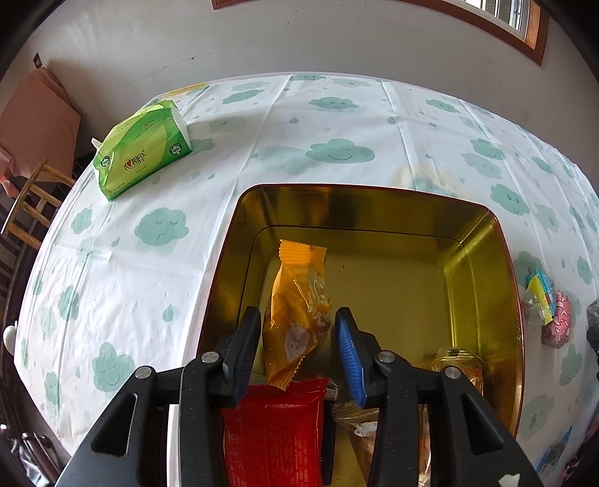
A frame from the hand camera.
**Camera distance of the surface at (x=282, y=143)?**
233 millimetres

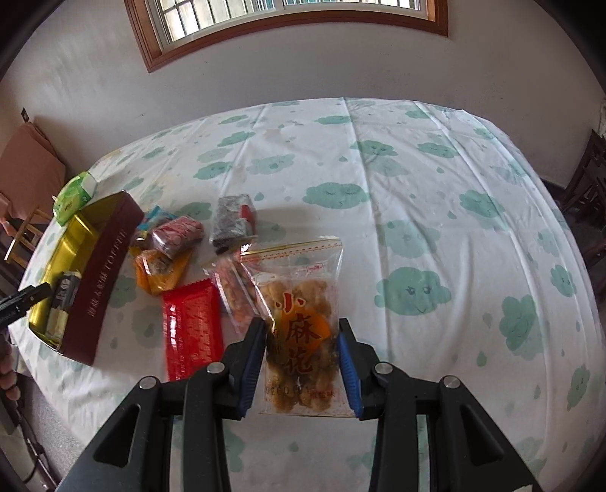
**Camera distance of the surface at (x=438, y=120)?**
341 millimetres

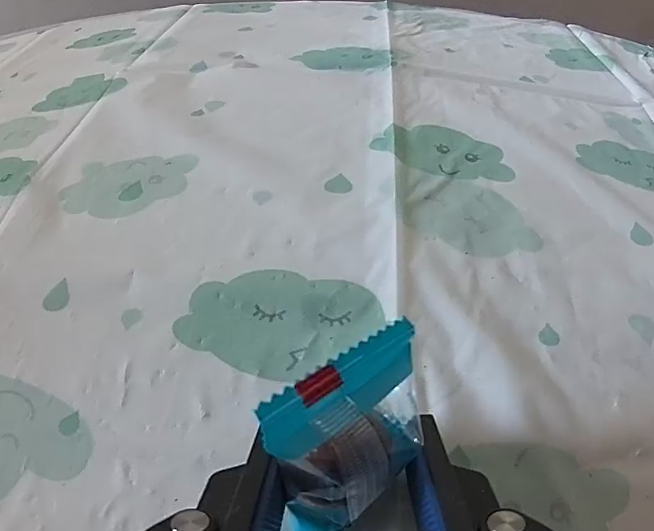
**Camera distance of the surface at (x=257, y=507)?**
78 millimetres

